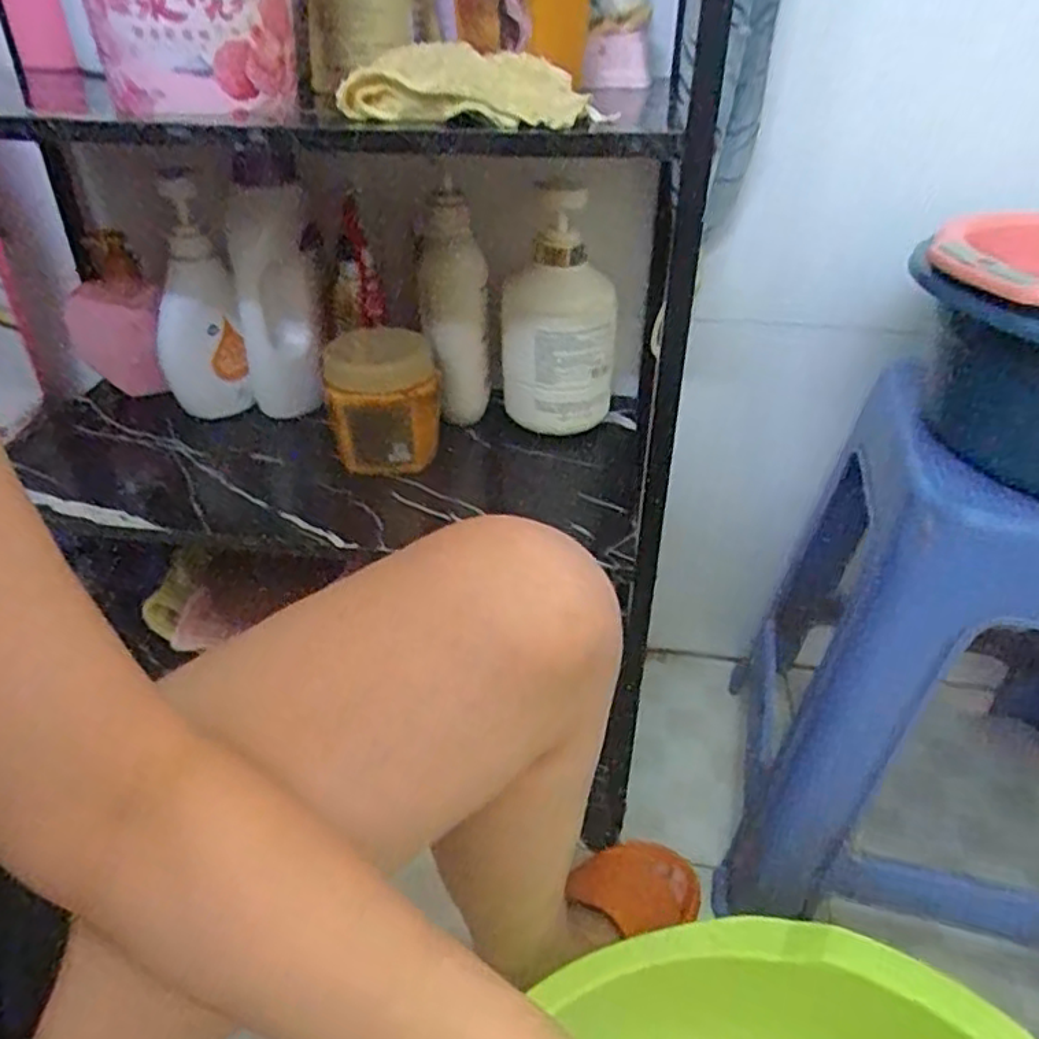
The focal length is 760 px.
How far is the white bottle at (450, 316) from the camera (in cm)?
69.1
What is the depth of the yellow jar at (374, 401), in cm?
65.5
